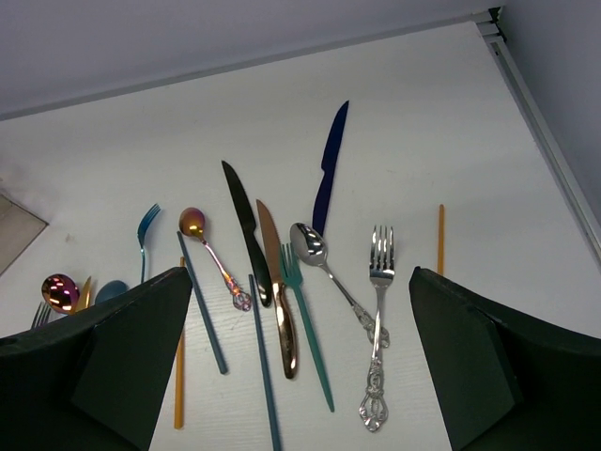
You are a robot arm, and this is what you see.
Operator: How far into the scene is the point at (x=324, y=246), counting from the camera? No need to be exact.
Robot: about 41 centimeters
Operator: Depth of the point at (x=462, y=371) from the viewer? No need to be exact.
Robot: about 10 centimeters
Operator: Compute the norm of the vector from the point at (x=324, y=246) to the point at (x=236, y=355). No need to be exact.
Robot: about 15 centimeters
